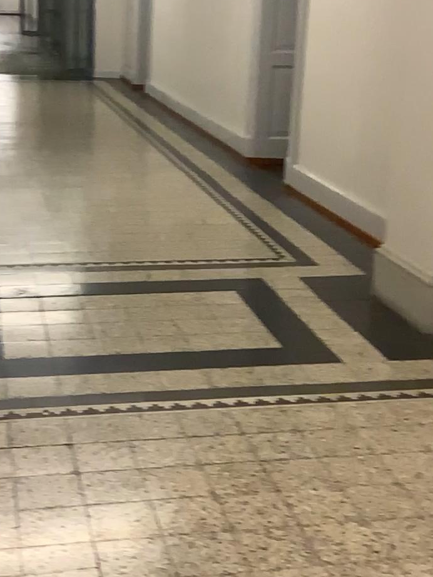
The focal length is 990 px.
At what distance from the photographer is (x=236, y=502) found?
3063 mm

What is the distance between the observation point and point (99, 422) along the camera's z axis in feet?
11.7

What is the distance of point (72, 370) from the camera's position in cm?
398

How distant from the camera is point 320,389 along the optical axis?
393 cm

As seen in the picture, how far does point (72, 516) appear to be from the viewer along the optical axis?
9.63 ft

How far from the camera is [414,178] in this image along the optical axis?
4.70 meters

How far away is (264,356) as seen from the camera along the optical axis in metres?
4.22

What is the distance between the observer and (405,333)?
459 cm
